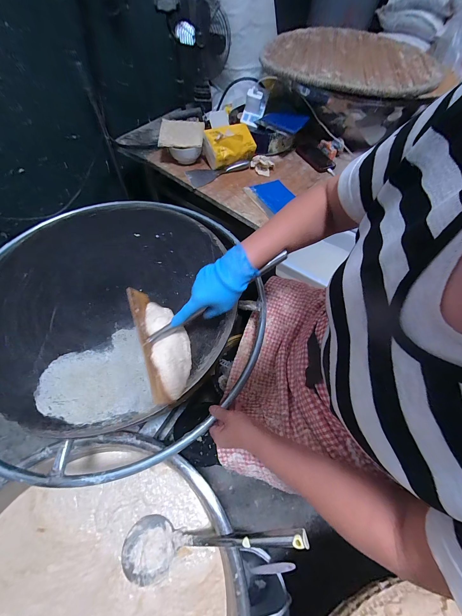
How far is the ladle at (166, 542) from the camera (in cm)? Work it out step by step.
Edge pixels: (122, 569), (303, 528)
Real size ≈ 36.7 cm
Apparent size = √((303 − 122)² + (569 − 528)²) = 186 px
Focal length ≈ 240 px
Distance from the camera = focal length × real size / apparent size = 240 × 36.7 / 186 = 47.4 cm
